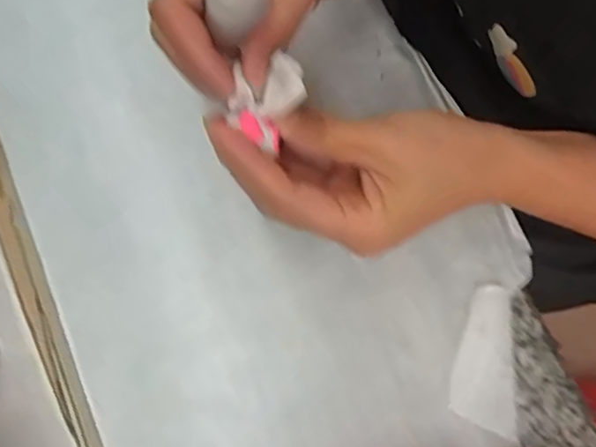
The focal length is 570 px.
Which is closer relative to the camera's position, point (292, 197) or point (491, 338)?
point (292, 197)

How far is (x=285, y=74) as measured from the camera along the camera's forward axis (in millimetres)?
214

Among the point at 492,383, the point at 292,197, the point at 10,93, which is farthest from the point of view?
the point at 10,93

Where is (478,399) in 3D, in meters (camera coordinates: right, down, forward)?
(0.087, 0.082, 0.279)

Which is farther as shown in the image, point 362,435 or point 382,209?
point 362,435

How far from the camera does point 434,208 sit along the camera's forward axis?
0.231 metres

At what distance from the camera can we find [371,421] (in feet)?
0.943

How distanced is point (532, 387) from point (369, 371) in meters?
0.081

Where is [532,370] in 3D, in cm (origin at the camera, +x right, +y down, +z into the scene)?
(11.8, 7.2, 28.7)

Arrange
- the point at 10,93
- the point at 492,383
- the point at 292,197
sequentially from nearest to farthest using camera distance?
the point at 292,197
the point at 492,383
the point at 10,93

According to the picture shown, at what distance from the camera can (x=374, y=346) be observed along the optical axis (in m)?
0.289

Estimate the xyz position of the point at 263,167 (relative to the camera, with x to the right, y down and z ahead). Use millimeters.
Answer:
(-12, -22, 218)

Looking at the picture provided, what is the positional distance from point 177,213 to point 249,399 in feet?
0.323

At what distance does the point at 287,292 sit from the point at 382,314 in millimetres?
48

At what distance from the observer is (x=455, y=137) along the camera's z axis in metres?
0.228

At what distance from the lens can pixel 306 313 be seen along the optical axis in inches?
11.61

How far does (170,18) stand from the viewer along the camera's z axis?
20.8cm

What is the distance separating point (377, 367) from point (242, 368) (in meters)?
0.066

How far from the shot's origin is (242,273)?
30.0 cm

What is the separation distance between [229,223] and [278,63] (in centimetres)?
11.0

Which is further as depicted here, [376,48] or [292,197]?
[376,48]

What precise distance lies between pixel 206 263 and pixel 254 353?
5.0 cm

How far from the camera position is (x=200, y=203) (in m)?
0.306
